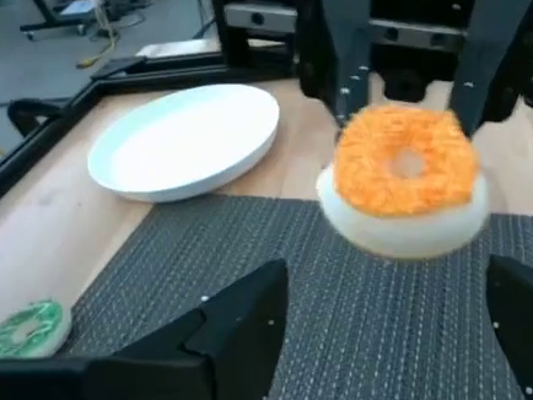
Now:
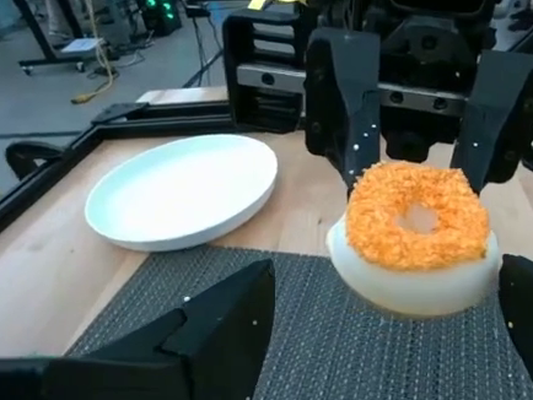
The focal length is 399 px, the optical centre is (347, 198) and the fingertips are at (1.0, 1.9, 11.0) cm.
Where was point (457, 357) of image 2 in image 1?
[462, 295]
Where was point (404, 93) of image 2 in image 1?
[399, 30]
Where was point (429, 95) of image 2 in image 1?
[425, 30]
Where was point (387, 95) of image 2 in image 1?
[381, 31]
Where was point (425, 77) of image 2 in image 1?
[421, 11]
